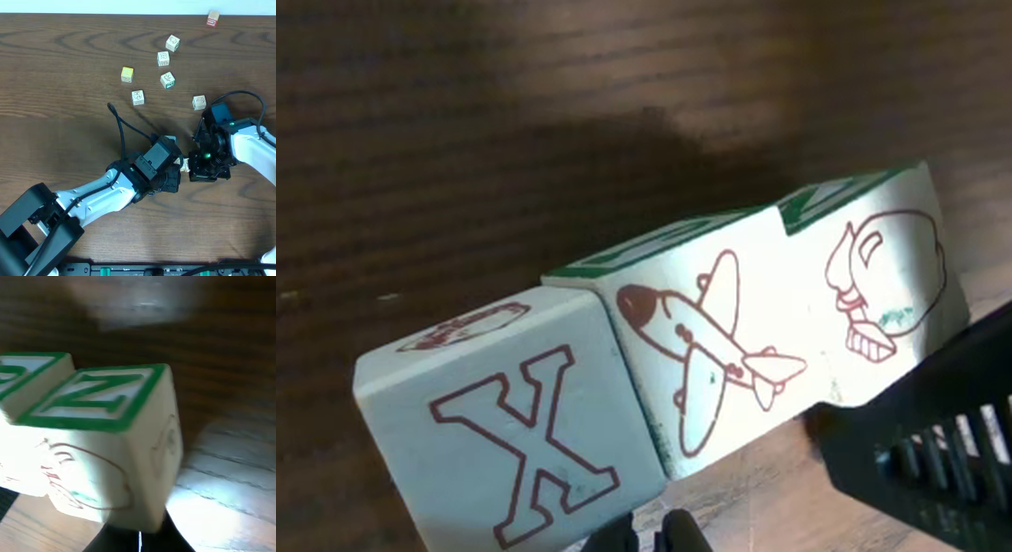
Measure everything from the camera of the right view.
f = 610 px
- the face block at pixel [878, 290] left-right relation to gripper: right
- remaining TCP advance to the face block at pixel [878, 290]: 1.9cm
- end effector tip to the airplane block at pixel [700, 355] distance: 3.3cm
